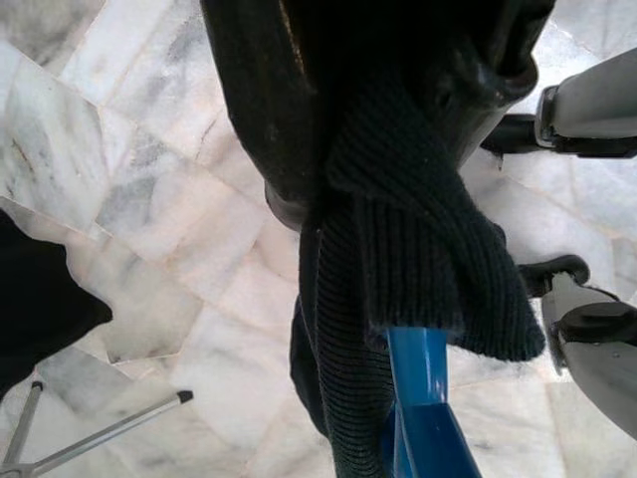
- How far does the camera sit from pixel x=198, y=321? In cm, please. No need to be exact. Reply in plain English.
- The distance between the lens and pixel x=198, y=321 is 92cm.
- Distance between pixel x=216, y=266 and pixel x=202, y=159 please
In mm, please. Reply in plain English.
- The 3D distance between pixel x=216, y=266 and pixel x=202, y=159 comes to 232mm.
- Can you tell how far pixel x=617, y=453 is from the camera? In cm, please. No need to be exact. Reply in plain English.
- Pixel x=617, y=453 lies at roughly 78cm from the camera.
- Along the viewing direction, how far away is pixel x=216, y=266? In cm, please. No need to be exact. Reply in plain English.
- The depth of pixel x=216, y=266 is 89cm.
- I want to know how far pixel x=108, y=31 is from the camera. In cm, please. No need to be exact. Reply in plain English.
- From the lens, pixel x=108, y=31 is about 83cm away.
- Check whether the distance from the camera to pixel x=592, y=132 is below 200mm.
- Nope.
